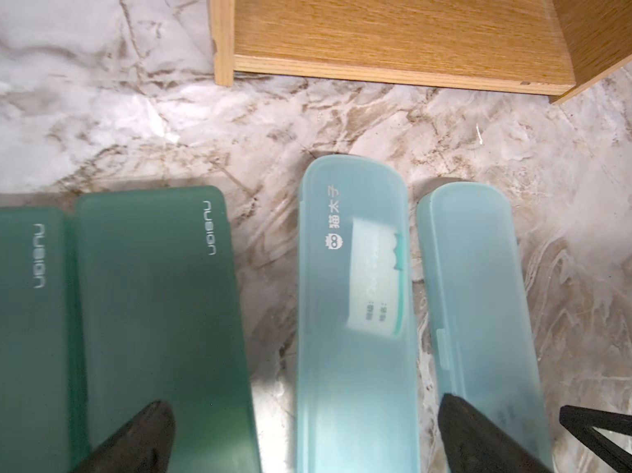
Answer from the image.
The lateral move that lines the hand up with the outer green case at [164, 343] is 6.6 centimeters left.
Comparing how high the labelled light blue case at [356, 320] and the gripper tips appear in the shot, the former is higher.
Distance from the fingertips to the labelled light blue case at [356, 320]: 7.6 centimeters.
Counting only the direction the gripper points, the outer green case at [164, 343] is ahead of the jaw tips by 3.6 centimeters.
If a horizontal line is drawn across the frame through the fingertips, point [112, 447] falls below it.
